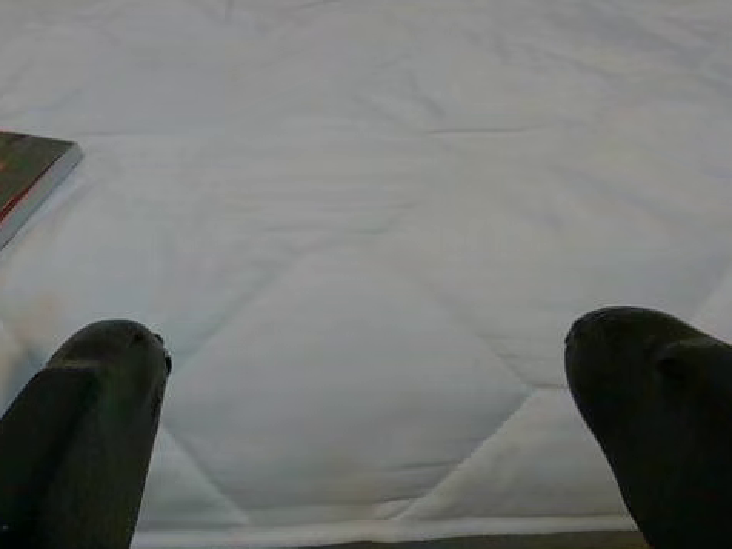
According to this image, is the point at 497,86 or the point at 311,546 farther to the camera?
the point at 497,86

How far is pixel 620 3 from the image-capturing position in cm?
43.3

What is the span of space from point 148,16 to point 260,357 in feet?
1.073

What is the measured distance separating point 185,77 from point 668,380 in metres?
0.365

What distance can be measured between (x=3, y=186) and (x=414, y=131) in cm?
21.0

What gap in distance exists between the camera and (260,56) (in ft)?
1.312

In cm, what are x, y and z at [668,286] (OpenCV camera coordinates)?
(12.0, 0.5, 25.8)

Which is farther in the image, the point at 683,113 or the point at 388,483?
the point at 683,113

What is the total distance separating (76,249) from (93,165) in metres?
0.062

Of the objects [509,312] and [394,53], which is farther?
[394,53]

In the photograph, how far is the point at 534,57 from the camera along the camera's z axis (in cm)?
38.2

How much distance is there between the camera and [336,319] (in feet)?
0.828

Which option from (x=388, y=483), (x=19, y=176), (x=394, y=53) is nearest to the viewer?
(x=388, y=483)

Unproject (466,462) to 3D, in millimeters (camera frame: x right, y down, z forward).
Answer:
(38, 72, 237)

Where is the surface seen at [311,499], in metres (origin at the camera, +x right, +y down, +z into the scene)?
(-0.022, 0.088, 0.240)

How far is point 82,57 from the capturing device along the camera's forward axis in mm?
410

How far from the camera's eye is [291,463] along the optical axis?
23.9cm

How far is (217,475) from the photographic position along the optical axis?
0.239 metres

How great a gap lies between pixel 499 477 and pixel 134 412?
185 millimetres

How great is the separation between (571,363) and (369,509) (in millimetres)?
158

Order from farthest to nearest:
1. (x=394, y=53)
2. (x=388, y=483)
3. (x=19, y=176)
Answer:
(x=394, y=53) → (x=19, y=176) → (x=388, y=483)

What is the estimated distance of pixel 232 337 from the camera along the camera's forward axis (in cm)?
25.0

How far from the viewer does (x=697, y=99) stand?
33.9cm
